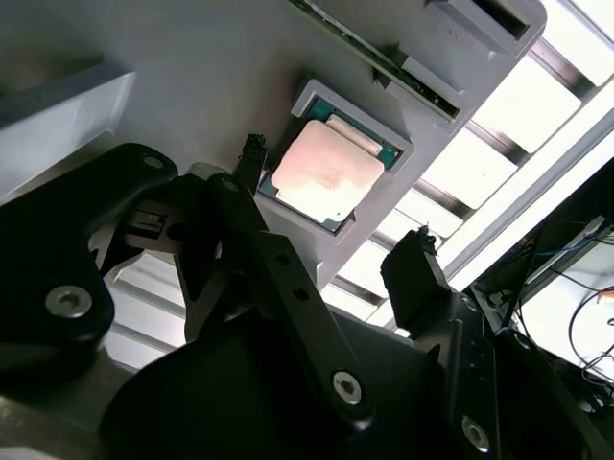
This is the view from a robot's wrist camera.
1. What is the distance between the point at x=77, y=302 and the point at x=215, y=178, measured point to point? Answer in meters. Answer in a sentence.
A string stretched from the point at x=77, y=302 to the point at x=215, y=178 would measure 0.057 m.
2. In this image, which is closer: the point at x=500, y=32 or the point at x=215, y=178? Answer in a sentence.
Looking at the point at x=500, y=32 and the point at x=215, y=178, the camera sits closer to the point at x=215, y=178.
3. How much farther into the scene does the point at x=251, y=39 lie than the point at x=77, y=302? Answer in meters. Answer in a sentence.
The offset in depth of the point at x=251, y=39 relative to the point at x=77, y=302 is 0.101 m.
4. Which has the lower depth value, the point at x=137, y=319 or the point at x=138, y=195? Answer in a sentence.
Between the point at x=137, y=319 and the point at x=138, y=195, the lens is nearest to the point at x=138, y=195.
